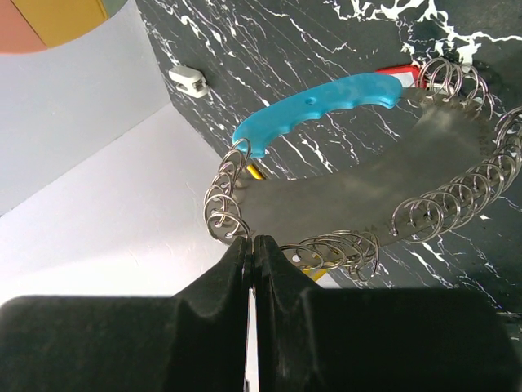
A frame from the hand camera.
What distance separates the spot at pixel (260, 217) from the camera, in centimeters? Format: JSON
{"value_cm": 16.3}
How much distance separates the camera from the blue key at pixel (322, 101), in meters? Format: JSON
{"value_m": 0.176}
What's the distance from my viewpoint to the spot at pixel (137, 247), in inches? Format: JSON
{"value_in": 30.4}
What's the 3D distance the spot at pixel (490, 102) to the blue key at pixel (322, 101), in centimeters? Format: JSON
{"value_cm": 10.1}
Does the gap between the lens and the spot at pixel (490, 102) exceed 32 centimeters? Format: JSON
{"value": false}
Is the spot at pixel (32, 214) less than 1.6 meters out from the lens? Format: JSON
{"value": true}
